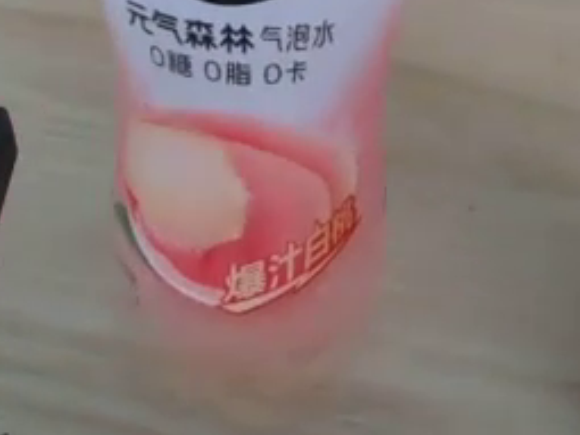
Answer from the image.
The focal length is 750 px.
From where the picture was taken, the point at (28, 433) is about 7 in away.
